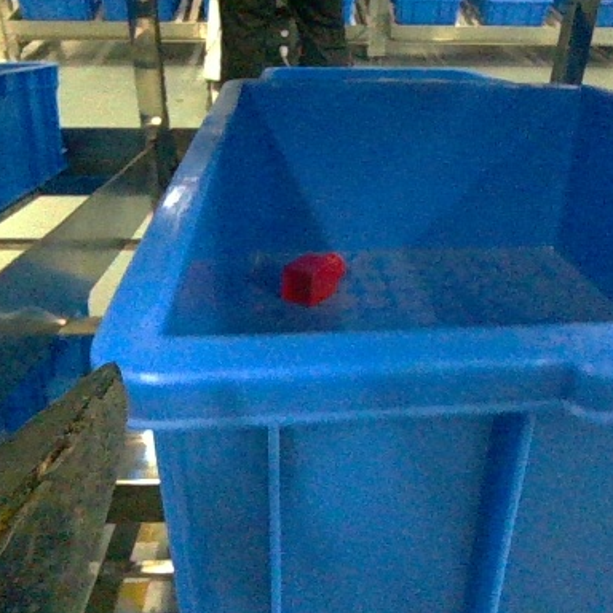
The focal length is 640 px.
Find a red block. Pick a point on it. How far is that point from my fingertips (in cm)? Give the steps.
Where the fingertips would meet: at (396, 392), depth ≈ 10.1 cm
Red block: at (312, 276), depth ≈ 53.7 cm
Ahead = object depth − fingertip depth = 53.7 − 10.1 = 43.6 cm
Right of the fingertips ≈ -3.2 cm
Down from the fingertips ≈ 0.1 cm
Distance = √(ahead² + right² + down²) = √(43.6² + (-3.2)² + 0.1²) = 43.7 cm
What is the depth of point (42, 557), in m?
0.075
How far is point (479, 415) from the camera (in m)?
0.172
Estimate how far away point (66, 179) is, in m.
1.022
